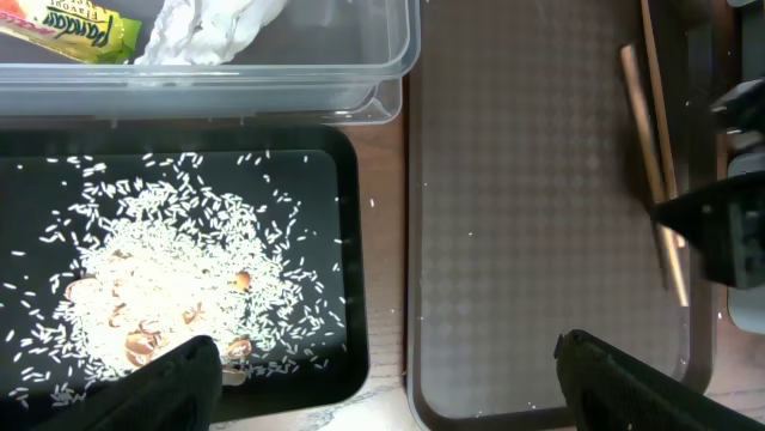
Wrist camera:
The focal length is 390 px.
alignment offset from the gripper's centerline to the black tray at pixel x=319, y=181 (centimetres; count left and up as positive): [+4.9, -3.4]
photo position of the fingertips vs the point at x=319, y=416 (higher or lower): higher
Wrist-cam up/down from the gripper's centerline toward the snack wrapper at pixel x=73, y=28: up
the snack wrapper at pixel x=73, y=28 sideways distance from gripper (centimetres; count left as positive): +19.8
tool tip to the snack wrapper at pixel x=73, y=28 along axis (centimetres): 20.0
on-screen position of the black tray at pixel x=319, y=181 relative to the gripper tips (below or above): above
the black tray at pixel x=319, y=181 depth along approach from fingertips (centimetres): 20.5
